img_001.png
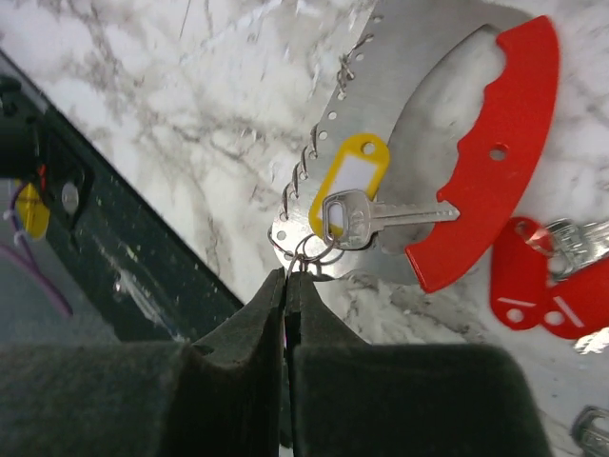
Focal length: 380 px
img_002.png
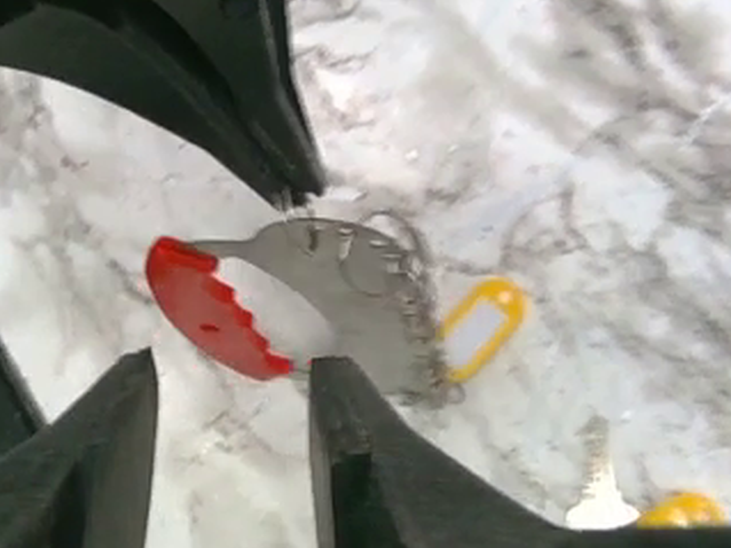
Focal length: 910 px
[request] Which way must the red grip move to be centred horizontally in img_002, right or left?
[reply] right
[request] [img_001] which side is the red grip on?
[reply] right
